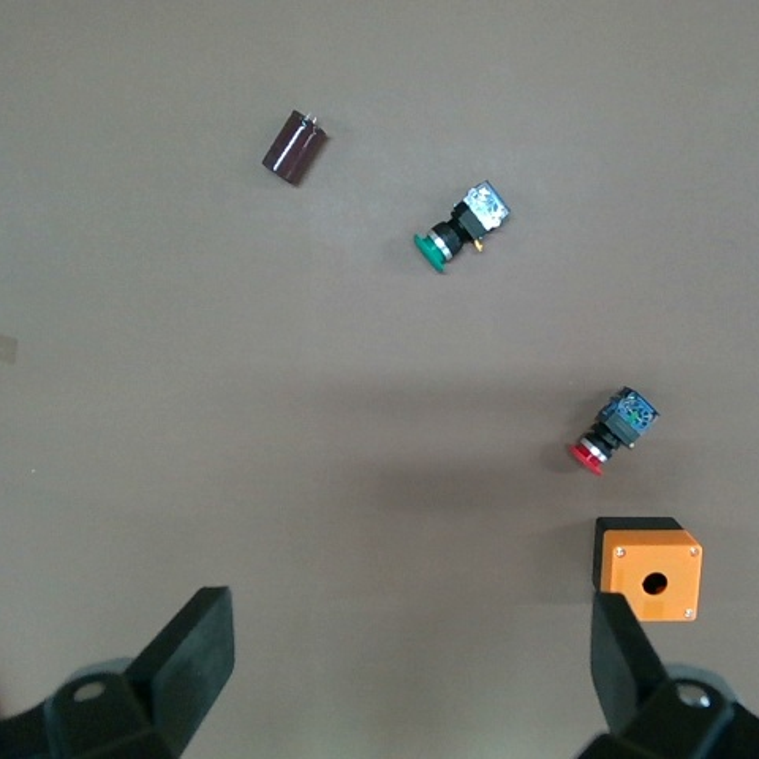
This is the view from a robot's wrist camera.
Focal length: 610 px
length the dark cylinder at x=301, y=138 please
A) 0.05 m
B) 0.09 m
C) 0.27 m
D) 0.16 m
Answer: A) 0.05 m
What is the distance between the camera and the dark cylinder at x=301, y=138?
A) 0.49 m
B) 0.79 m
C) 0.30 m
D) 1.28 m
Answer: A) 0.49 m
